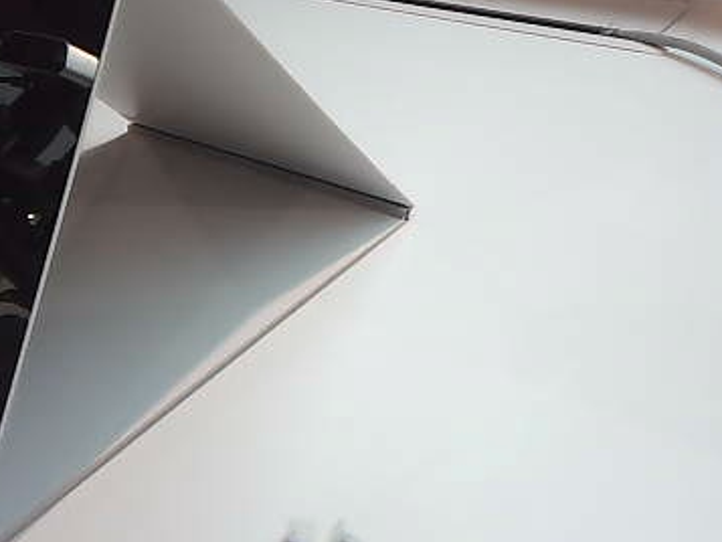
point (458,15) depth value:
67.1 cm
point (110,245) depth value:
43.7 cm
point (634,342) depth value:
35.0 cm
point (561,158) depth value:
47.6 cm
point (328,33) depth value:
65.8 cm
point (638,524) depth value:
28.1 cm
